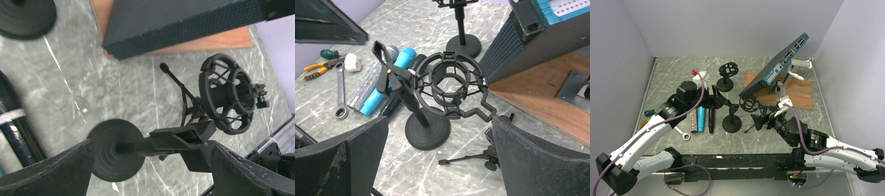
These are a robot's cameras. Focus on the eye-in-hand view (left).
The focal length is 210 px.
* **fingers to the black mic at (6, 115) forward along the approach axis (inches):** 3.7
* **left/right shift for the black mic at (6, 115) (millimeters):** left 196
